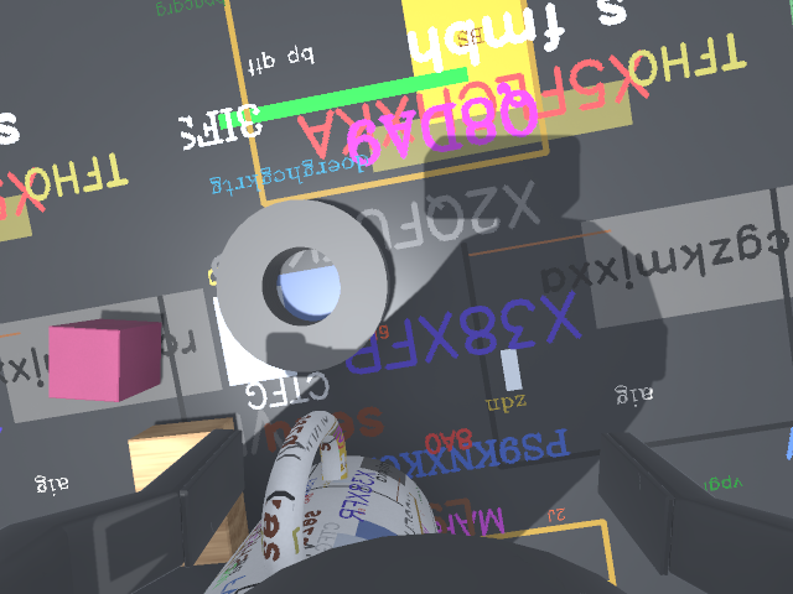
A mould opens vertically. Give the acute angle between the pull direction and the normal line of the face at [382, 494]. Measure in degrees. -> 85
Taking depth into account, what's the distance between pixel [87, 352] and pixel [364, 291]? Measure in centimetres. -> 11
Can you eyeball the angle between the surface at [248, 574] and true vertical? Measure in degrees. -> 2
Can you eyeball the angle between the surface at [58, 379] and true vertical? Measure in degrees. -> 90
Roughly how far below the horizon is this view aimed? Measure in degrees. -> 86
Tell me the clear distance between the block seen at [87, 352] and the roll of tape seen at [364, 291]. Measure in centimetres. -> 4
